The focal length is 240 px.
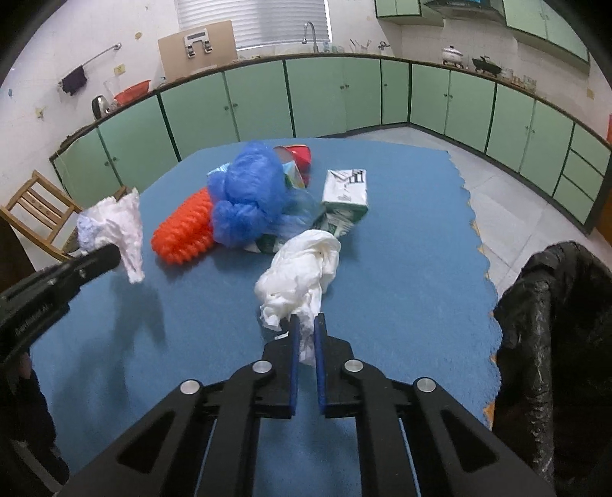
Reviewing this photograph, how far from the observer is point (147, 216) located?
0.30 m

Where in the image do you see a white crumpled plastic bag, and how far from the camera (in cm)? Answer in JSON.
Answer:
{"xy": [301, 268], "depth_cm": 14.5}

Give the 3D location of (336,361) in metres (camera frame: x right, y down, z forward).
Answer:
(0.011, 0.038, 0.082)

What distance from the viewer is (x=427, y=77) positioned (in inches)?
59.34

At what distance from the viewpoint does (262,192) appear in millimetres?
176

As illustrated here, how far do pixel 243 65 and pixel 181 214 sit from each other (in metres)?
1.54

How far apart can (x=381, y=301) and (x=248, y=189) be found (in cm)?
13.3

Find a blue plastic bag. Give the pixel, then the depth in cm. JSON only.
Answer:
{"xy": [249, 195], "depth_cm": 17.5}

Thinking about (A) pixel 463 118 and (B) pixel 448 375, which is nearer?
(B) pixel 448 375

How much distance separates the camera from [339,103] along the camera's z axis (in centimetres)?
159.2

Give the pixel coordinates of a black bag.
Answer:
(555, 306)

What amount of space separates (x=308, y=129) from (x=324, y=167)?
1605 millimetres

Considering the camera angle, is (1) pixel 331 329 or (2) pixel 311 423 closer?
(2) pixel 311 423

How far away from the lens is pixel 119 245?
5.27 inches

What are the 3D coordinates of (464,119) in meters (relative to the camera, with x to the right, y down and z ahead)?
(1.401, -1.258, 1.459)

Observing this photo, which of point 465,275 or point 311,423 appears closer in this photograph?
point 311,423

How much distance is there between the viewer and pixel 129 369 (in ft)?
0.47

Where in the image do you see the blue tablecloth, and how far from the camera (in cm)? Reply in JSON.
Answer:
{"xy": [402, 268], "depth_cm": 18.4}

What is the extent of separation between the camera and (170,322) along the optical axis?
0.17 meters

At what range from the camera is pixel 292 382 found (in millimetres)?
73

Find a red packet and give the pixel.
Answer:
[298, 154]

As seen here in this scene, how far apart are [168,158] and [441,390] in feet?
5.59
